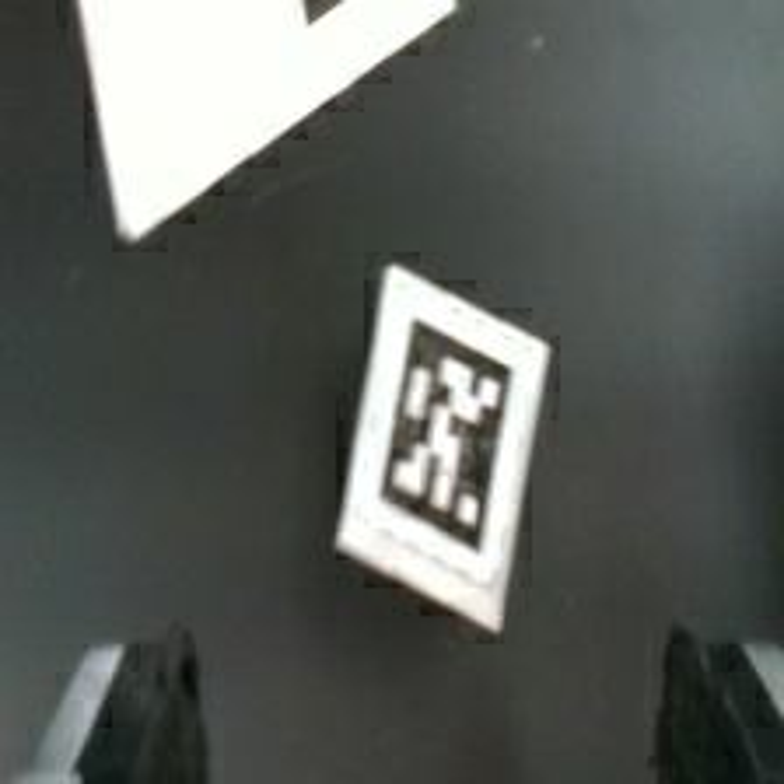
Which way should I push the small tagged block near (453, 390) to get it closer to the tagged white cube near (187, 92): right or left, from the camera's view? Return JSON.

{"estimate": "left"}

A box must be placed so both the tagged white cube near (187, 92) and the small tagged block near (453, 390) are to its left in the image. Which one should it sit just beside, the small tagged block near (453, 390) or the tagged white cube near (187, 92)? Return JSON.

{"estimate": "the small tagged block"}

